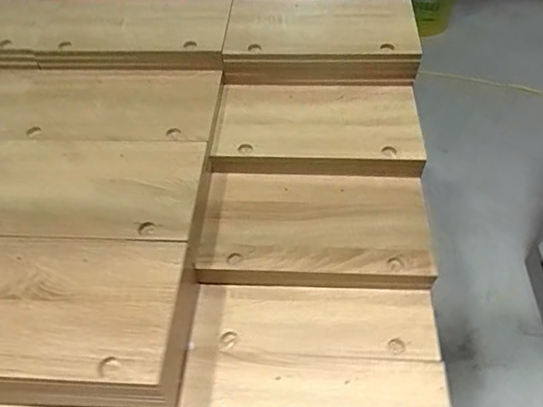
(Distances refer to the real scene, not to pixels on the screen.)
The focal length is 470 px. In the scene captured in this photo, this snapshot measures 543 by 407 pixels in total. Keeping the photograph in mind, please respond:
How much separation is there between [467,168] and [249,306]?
3.740ft

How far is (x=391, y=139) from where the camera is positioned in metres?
0.83

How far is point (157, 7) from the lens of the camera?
3.470 ft

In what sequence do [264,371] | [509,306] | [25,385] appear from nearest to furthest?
[25,385] → [264,371] → [509,306]

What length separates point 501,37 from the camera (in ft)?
7.65

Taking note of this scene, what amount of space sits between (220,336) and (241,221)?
0.19 m

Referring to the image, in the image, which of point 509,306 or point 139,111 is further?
point 509,306

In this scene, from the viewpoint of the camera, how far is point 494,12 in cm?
225.4

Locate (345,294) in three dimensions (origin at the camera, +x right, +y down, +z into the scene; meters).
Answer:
(0.115, 0.142, 0.731)

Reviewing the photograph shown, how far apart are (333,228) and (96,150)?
445 mm

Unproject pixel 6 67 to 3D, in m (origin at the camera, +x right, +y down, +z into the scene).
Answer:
(-0.608, -0.313, 1.082)

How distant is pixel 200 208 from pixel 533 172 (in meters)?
1.22

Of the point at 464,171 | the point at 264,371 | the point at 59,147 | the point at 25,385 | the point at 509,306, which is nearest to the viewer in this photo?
the point at 25,385

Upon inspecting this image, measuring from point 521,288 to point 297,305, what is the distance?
36.76 inches

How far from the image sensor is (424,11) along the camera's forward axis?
2194 millimetres

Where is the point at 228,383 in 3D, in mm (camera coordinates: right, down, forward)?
(-60, 255, 665)

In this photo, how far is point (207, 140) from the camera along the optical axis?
835 mm

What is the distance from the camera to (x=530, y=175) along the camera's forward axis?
153.4 centimetres

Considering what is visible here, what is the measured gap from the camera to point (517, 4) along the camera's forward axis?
223.8 centimetres

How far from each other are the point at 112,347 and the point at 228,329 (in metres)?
0.19

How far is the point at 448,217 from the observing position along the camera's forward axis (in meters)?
1.51

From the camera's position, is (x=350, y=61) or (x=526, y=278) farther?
(x=526, y=278)
